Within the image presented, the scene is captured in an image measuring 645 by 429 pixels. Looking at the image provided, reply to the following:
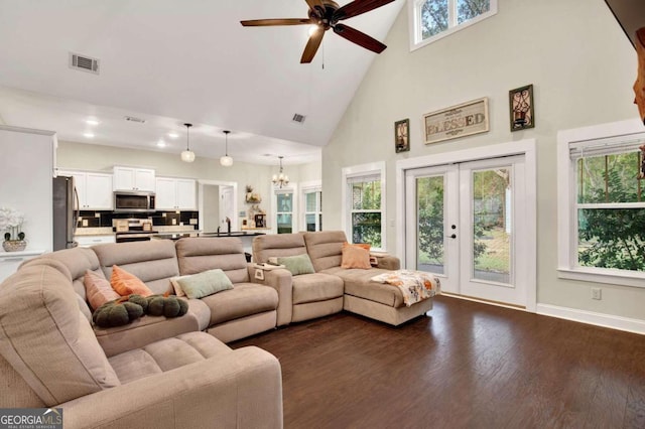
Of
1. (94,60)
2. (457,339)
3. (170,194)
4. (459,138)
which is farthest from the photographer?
(170,194)

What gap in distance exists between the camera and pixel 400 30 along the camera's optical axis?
525 centimetres

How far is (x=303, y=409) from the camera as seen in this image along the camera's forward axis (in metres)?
1.92

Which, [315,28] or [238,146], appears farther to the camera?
[238,146]

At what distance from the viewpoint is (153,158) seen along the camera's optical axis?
24.6ft

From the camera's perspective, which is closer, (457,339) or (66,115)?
(457,339)

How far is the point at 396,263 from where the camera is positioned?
430cm

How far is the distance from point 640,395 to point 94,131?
8.00 m

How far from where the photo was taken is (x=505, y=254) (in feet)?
13.6

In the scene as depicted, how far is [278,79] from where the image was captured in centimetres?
498

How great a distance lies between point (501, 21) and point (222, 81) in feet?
13.1

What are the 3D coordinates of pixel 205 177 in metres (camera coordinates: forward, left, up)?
(8.32, 3.19, 1.00)

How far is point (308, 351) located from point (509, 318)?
2460mm

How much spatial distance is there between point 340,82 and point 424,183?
8.02ft

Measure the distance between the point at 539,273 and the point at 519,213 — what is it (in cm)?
77

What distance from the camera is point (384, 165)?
5.49 m

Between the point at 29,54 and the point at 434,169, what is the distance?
538 centimetres

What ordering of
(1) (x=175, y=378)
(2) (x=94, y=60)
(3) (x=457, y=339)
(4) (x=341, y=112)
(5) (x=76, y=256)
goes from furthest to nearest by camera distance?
(4) (x=341, y=112) → (2) (x=94, y=60) → (3) (x=457, y=339) → (5) (x=76, y=256) → (1) (x=175, y=378)

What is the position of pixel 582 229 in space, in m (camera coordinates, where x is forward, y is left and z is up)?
(3.54, -3.00, -0.17)

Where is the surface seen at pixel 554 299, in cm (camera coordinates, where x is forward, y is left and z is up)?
(365, -277, -102)

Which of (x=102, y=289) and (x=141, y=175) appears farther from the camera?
(x=141, y=175)

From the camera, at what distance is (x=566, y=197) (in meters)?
3.53

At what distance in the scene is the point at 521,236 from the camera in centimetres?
396
